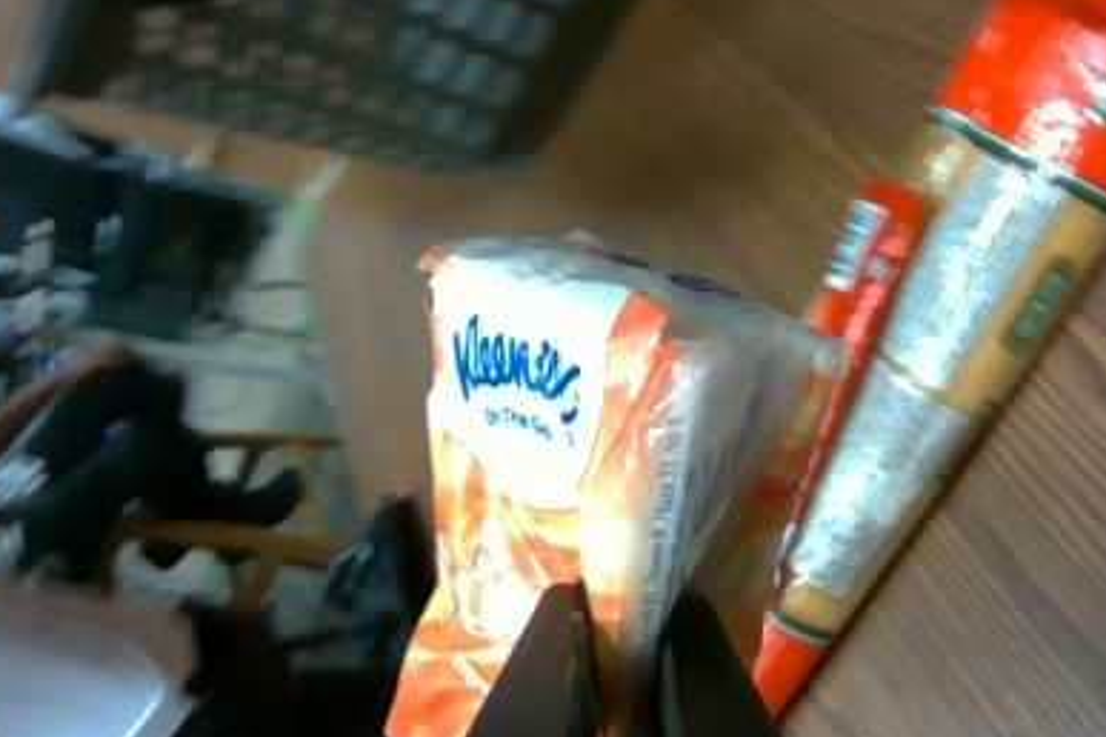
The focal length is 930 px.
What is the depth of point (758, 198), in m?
0.439
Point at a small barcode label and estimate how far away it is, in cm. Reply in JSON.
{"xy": [867, 215], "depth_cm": 33.4}
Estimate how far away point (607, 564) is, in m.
0.088
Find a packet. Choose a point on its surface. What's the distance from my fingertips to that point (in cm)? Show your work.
Where the fingertips would meet: pixel (638, 638), depth ≈ 9.5 cm
Packet: pixel (627, 401), depth ≈ 8.9 cm
Forward = object depth − fingertip depth = 8.9 − 9.5 = -0.6 cm
Right of the fingertips ≈ -0.1 cm
Down from the fingertips ≈ -2.5 cm
Straight-line distance = √(forward² + right² + down²) = √((-0.6)² + (-0.1)² + (-2.5)²) = 2.6 cm
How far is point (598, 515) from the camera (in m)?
0.089
